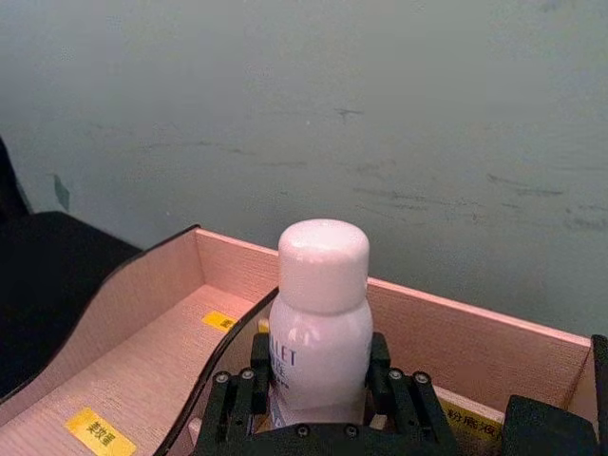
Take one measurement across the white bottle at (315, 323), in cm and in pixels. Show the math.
Real size ≈ 3.8 cm
Endpoints: (270, 323), (371, 323)
Size in the image = 371 - 270 = 101 px
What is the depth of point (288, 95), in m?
0.301
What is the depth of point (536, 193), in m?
0.223
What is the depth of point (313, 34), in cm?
26.6
